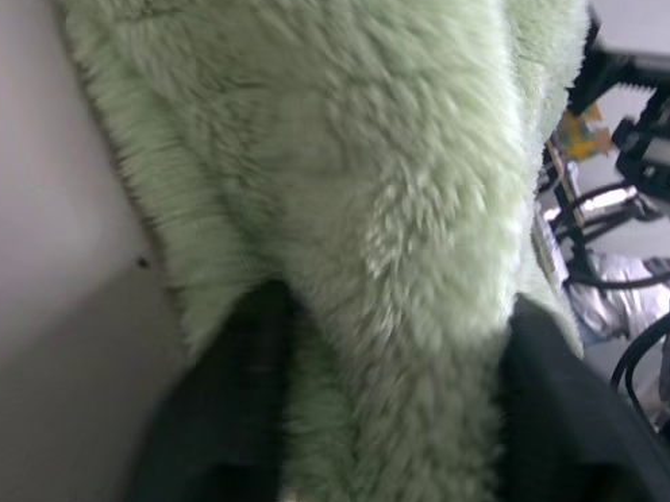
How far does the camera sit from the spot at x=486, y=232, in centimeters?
about 7.1 centimeters
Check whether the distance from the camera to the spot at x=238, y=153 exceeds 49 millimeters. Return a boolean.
true
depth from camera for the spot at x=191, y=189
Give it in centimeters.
about 8.7 centimeters
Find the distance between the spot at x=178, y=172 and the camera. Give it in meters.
about 0.086 meters
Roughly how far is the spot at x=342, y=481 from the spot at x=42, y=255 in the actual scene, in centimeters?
about 5.4 centimeters
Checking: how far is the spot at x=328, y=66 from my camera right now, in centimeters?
about 6.7 centimeters
